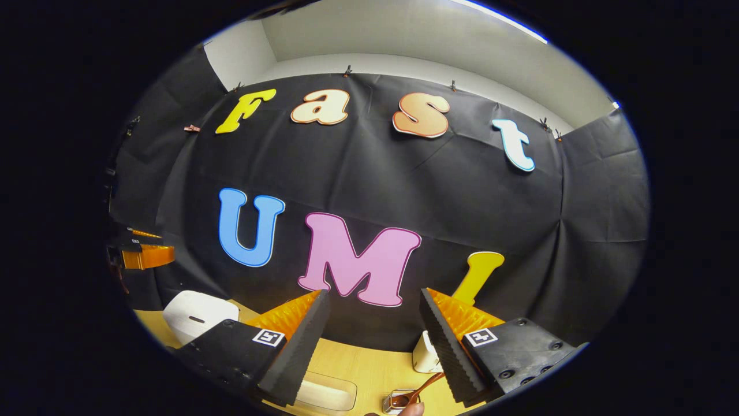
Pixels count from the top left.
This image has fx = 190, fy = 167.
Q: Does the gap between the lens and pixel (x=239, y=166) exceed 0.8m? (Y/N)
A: N.
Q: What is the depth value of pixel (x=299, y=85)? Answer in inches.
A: 23.6
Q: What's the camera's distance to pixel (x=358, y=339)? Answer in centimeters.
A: 60.2
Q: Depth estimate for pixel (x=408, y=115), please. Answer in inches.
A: 22.6
